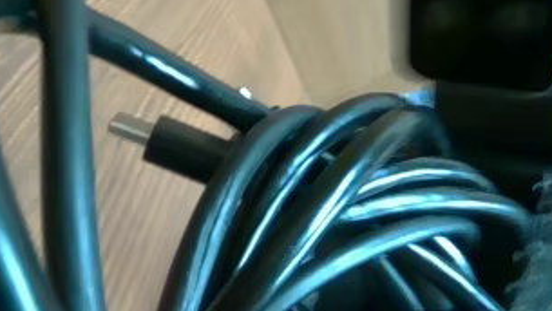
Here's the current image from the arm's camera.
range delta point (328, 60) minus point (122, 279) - 0.506 metres
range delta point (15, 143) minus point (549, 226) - 0.169 metres
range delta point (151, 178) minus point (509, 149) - 0.256 metres
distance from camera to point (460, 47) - 0.166 metres
